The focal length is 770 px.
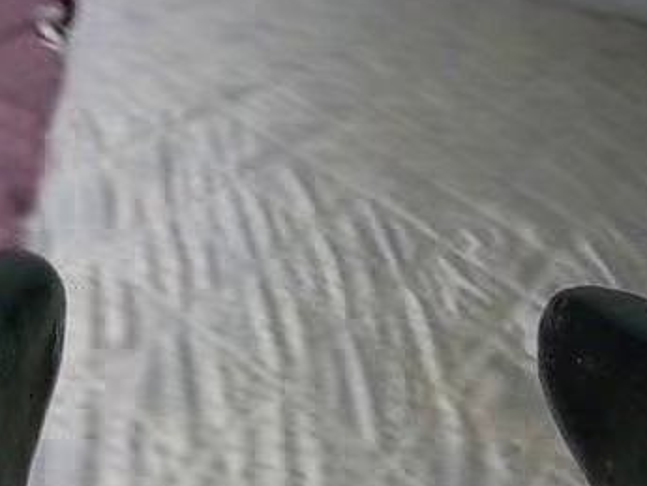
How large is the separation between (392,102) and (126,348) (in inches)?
21.93

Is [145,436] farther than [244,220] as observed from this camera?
No

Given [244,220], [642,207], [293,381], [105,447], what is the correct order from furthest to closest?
[642,207] → [244,220] → [293,381] → [105,447]

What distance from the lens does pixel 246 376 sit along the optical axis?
57.7 centimetres

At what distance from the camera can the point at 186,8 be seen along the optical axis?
1009 millimetres

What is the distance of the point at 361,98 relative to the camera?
0.972m

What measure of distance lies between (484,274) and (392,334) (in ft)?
0.517

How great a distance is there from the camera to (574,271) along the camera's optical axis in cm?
83.4

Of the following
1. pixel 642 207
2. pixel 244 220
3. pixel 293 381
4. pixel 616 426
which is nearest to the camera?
pixel 616 426

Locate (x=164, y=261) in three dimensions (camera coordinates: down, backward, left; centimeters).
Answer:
(1.6, -63.9, 13.6)

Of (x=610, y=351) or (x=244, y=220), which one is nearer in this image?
(x=610, y=351)

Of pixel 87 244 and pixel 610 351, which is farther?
pixel 87 244

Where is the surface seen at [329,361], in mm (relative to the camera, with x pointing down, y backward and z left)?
(96, -616, -4)

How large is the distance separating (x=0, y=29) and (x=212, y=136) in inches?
9.59

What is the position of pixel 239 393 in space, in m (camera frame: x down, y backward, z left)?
(0.112, -0.562, 0.063)

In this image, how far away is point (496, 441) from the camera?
612mm

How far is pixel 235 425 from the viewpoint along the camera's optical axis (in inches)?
21.29

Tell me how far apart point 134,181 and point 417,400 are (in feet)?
1.067

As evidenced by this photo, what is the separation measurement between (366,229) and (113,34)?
1.296 feet

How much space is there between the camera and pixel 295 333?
0.628m

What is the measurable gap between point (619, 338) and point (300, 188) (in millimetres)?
699

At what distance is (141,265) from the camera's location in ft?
2.057

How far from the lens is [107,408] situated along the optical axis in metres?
0.514
